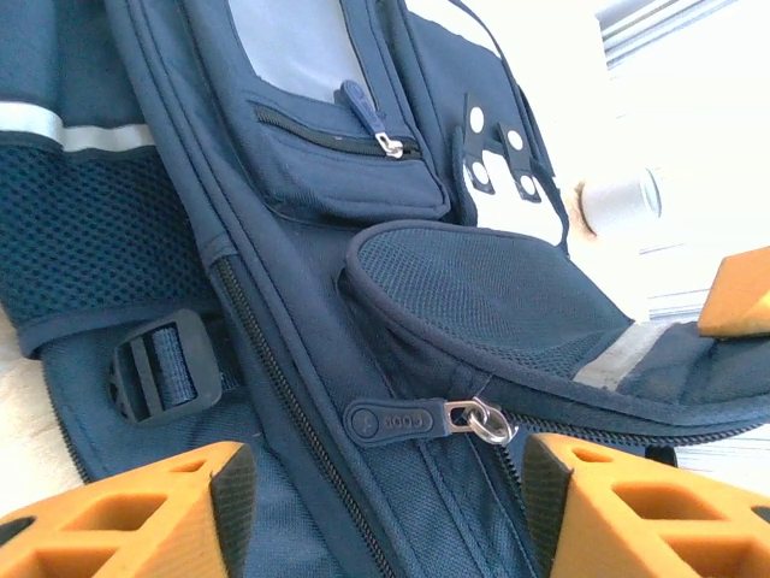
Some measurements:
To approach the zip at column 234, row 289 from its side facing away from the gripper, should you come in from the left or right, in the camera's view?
Left.
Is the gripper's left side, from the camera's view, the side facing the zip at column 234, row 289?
Yes.
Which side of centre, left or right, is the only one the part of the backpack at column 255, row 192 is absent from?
Right.
